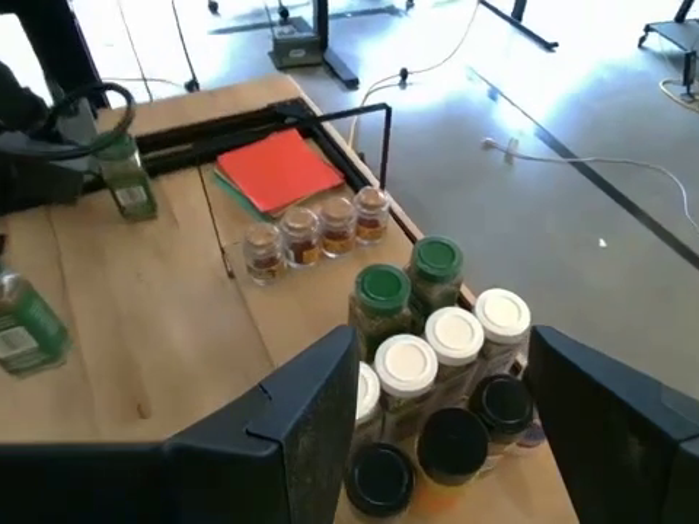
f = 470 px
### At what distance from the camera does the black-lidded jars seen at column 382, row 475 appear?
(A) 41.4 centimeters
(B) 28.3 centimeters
B

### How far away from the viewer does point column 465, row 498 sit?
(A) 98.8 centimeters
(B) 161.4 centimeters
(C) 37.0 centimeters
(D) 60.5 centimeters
C

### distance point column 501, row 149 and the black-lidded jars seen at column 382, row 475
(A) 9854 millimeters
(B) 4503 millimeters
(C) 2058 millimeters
C

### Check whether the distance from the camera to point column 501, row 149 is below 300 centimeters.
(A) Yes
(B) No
A

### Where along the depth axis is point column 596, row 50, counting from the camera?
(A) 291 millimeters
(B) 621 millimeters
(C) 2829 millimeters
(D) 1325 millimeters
C

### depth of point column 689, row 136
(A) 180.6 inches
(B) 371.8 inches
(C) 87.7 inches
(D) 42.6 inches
C

